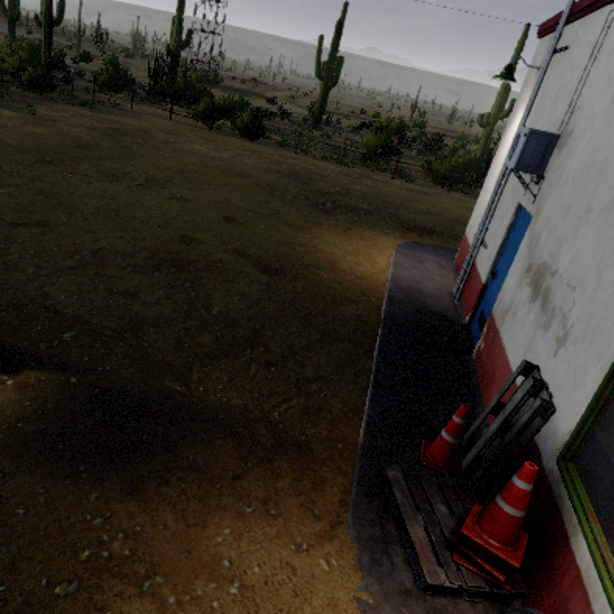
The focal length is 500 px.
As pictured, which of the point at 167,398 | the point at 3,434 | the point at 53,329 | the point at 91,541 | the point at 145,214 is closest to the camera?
the point at 91,541

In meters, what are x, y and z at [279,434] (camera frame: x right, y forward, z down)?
(-0.31, 5.15, 1.28)

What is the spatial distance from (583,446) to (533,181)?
4319 millimetres

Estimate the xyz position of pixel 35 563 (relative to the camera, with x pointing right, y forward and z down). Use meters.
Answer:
(-1.87, 3.26, 1.75)

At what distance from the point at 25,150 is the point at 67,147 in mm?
1697

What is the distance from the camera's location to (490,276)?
8619 mm

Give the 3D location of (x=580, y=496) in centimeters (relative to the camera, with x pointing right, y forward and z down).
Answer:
(187, 386, 131)

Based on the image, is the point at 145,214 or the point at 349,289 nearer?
the point at 349,289

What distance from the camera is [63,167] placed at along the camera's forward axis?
479 inches

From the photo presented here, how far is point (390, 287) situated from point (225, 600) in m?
7.11

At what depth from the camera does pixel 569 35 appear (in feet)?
26.7

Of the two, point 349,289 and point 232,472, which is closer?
point 232,472

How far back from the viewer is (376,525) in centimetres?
446

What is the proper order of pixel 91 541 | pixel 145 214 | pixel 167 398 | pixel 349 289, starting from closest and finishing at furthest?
pixel 91 541 < pixel 167 398 < pixel 349 289 < pixel 145 214

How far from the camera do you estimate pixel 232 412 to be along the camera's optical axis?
518cm

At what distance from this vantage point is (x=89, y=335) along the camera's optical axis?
576 centimetres

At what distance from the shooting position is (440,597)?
402cm

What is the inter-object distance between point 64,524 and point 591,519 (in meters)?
3.67

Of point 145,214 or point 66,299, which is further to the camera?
point 145,214

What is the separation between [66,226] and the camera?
8.72 metres

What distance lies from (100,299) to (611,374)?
5666 millimetres

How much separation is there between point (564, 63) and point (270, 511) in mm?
7675

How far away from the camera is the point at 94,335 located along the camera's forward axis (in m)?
5.79
